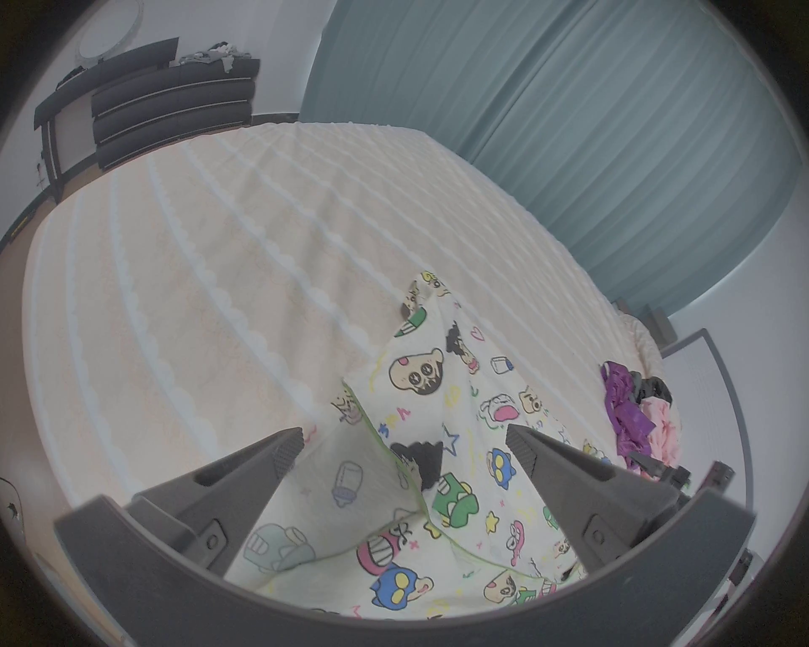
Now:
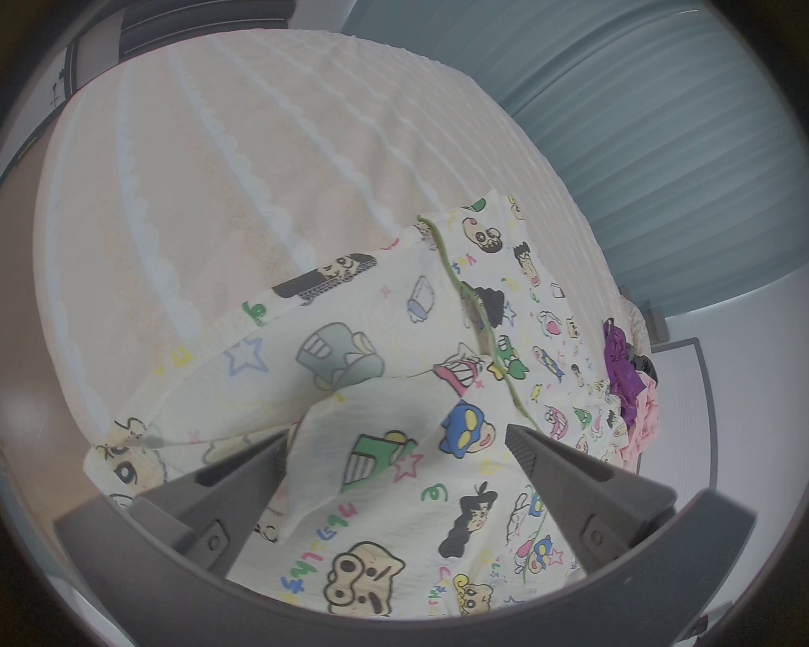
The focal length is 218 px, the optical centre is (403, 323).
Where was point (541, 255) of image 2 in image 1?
[509, 338]
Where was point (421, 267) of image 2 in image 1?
[343, 450]
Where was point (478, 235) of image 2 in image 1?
[412, 377]
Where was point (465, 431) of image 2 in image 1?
[397, 590]
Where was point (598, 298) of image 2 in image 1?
[590, 339]
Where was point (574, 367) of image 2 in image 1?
hidden
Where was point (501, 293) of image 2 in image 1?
[441, 442]
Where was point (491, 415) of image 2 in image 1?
[426, 572]
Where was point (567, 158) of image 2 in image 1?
[534, 189]
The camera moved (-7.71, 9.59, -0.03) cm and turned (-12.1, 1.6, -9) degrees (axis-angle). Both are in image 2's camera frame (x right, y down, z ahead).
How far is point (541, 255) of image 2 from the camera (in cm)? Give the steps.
Same point in image 1: (509, 338)
Lens distortion: too large to triangulate
Depth ≈ 31.5 cm
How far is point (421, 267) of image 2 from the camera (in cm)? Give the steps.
Same point in image 1: (343, 450)
Lens distortion: too large to triangulate
Depth ≈ 16.3 cm
